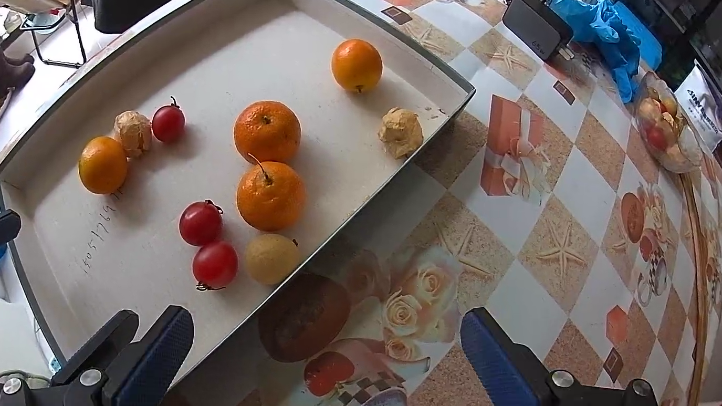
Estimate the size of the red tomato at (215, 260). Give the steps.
Real size ≈ 2.4 cm
Edges: (215, 242), (215, 289)
Apparent size = 289 - 242 = 47 px
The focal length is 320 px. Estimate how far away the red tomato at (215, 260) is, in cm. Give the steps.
Distance from the camera = focal length · real size / apparent size = 320 · 2.4 / 47 = 16.3 cm
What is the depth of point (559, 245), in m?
0.185
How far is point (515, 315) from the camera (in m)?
0.170
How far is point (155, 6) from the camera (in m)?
0.629
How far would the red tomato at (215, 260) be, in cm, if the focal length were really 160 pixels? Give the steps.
Distance from the camera = focal length · real size / apparent size = 160 · 2.4 / 47 = 8.2 cm
